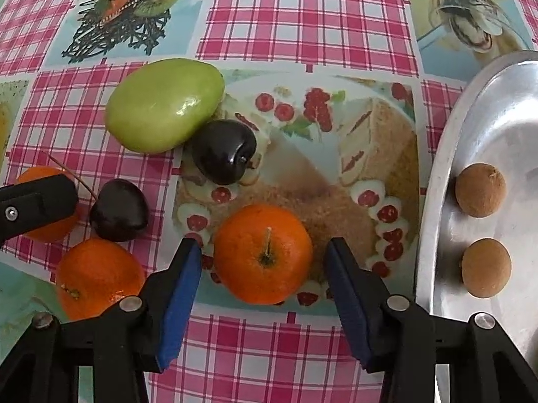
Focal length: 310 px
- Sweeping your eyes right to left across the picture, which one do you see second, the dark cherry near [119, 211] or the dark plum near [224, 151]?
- The dark cherry
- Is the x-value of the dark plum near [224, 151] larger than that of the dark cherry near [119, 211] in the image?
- Yes
